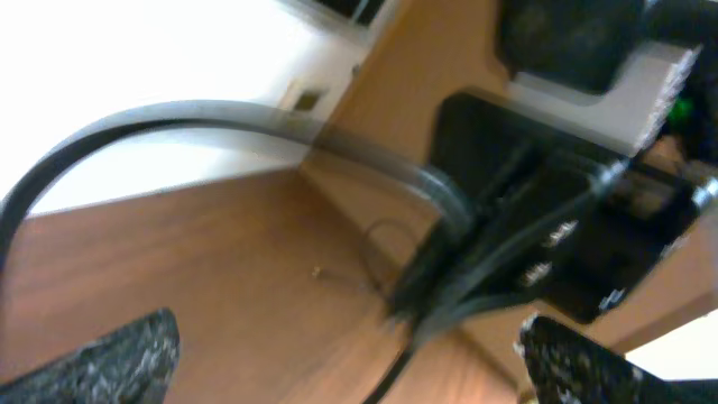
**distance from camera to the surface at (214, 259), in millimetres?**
621

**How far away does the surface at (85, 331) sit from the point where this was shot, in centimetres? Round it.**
43

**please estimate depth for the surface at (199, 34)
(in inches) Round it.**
19

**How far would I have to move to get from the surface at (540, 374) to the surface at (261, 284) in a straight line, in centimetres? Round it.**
60

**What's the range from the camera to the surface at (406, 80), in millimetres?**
848

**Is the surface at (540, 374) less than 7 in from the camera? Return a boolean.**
True

